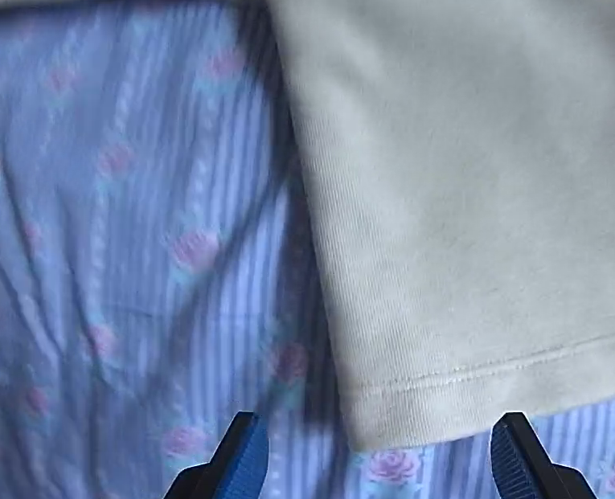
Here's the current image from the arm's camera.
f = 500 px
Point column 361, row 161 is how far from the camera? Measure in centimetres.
Maybe 18.8 cm.
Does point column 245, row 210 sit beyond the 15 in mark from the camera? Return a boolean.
false
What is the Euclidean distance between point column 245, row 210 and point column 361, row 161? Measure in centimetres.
~5.1 cm
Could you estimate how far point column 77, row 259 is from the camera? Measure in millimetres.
223 mm or so.
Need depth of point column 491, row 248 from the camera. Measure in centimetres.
Estimated at 17.7 cm.
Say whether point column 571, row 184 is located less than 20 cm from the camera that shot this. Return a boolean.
true
